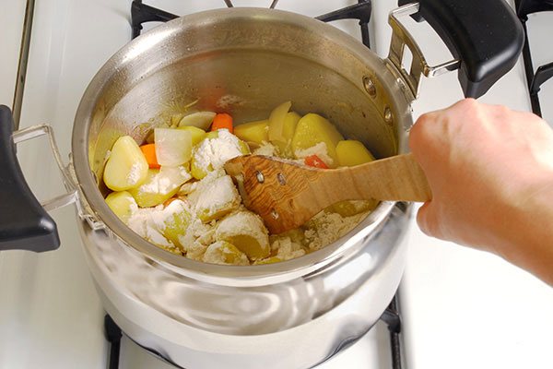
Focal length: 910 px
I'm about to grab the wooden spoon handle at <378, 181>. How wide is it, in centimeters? 2.3 cm
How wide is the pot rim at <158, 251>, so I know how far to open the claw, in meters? 0.199 m
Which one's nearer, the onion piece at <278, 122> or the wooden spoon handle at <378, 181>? the wooden spoon handle
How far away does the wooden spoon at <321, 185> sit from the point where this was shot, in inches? 23.0 in
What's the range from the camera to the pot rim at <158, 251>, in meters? 0.524 m
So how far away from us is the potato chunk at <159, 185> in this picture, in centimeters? 66.9 cm
